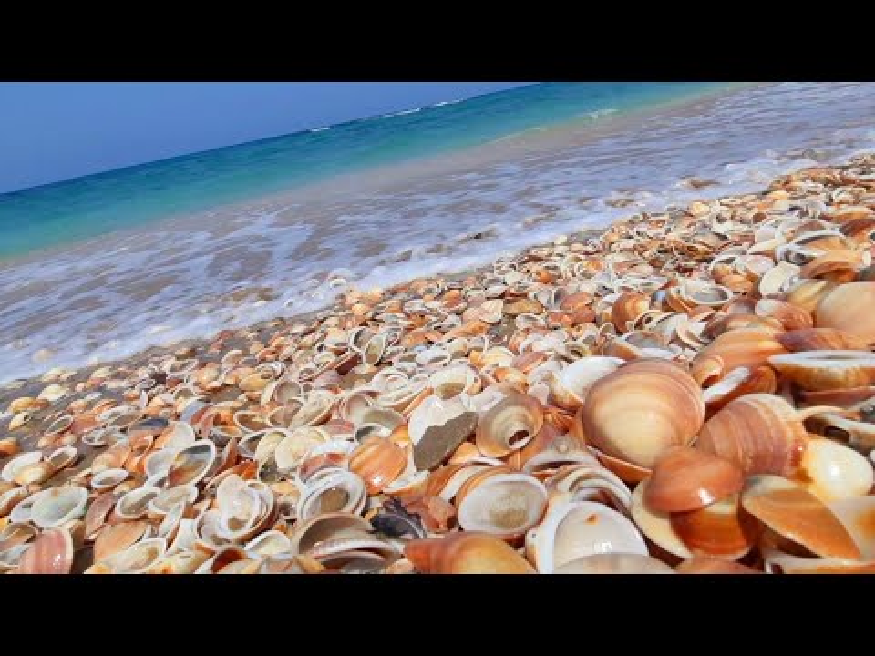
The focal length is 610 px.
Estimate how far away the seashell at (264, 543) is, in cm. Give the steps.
Edge pixels: (243, 549), (290, 539)
Real span ≈ 2.6 cm
Span in the image = sqrt((290 - 243)^2 + (549 - 539)^2) = 48 px
Depth = focal length * real span / span in the image = 610 * 2.6 / 48 = 33.0 cm
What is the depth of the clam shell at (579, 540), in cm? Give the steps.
Edge pixels: (527, 555), (641, 534)
Real span ≈ 4.9 cm
Span in the image = sqrt((641 - 527)^2 + (555 - 534)^2) = 116 px
Depth = focal length * real span / span in the image = 610 * 4.9 / 116 = 25.8 cm
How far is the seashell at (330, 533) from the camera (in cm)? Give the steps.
Edge pixels: (291, 546), (370, 525)
Real span ≈ 4.2 cm
Span in the image = sqrt((370 - 291)^2 + (546 - 525)^2) = 82 px
Depth = focal length * real span / span in the image = 610 * 4.2 / 82 = 31.2 cm
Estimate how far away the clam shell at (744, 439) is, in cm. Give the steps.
Edge pixels: (698, 435), (807, 435)
Real span ≈ 4.8 cm
Span in the image = 807 - 698 = 109 px
Depth = focal length * real span / span in the image = 610 * 4.8 / 109 = 26.9 cm
